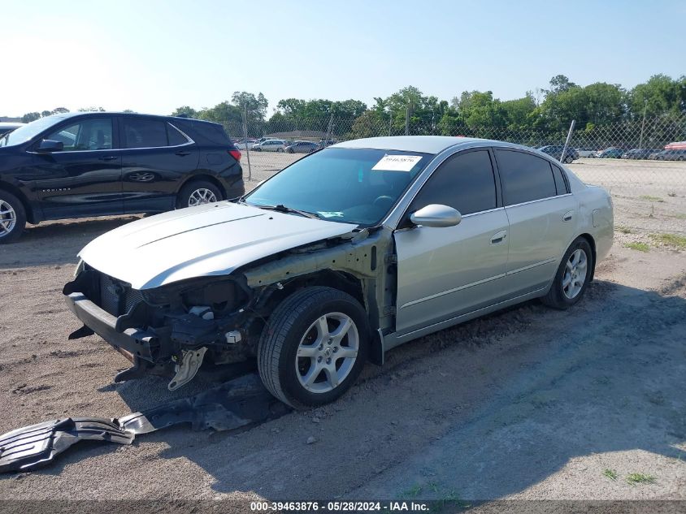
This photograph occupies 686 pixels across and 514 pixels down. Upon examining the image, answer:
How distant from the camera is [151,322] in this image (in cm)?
344

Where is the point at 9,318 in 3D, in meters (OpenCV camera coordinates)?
(-3.02, 0.56, 5.26)

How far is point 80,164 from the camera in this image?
821 centimetres

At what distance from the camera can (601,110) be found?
173 ft

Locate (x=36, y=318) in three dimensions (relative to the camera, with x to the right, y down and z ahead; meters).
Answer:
(-2.77, 0.56, 5.26)

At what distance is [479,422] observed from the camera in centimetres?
361

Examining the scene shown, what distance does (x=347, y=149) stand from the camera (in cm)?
508

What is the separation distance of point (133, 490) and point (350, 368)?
4.94 feet

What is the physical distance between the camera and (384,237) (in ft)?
13.0

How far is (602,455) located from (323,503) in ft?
5.29

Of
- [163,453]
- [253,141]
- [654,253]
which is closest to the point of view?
[163,453]

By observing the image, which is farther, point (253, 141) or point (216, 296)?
point (253, 141)

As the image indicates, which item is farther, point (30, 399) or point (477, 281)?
point (477, 281)

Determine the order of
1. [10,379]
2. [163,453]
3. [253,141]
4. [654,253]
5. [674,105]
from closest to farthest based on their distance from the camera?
[163,453] → [10,379] → [654,253] → [253,141] → [674,105]

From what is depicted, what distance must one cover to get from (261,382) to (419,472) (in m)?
1.23

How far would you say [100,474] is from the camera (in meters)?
3.03

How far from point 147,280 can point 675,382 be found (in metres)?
3.70

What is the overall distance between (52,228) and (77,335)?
236 inches

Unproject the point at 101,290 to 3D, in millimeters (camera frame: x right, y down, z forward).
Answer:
(-1671, 230, 4017)

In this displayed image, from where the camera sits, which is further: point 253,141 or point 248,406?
point 253,141

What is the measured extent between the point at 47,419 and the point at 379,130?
620 inches

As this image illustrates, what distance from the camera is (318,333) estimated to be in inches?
144

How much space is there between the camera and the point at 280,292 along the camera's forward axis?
366cm
